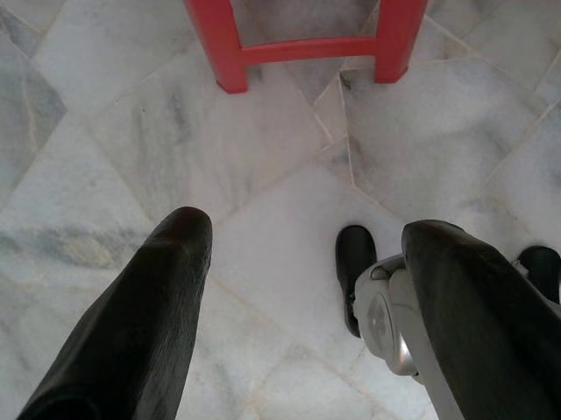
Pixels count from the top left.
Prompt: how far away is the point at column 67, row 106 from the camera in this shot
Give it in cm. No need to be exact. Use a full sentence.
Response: The point at column 67, row 106 appears at a camera distance of 69 cm.

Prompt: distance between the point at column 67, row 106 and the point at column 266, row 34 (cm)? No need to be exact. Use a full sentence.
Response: As the crow flies, the point at column 67, row 106 to the point at column 266, row 34 is 41 cm.

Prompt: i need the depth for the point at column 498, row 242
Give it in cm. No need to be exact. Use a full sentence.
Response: By my estimate, the point at column 498, row 242 is 62 cm from the camera.

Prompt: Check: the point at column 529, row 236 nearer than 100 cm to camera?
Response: yes

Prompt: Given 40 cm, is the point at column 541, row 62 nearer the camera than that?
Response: no

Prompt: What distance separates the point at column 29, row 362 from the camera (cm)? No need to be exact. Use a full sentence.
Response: By my estimate, the point at column 29, row 362 is 70 cm from the camera.

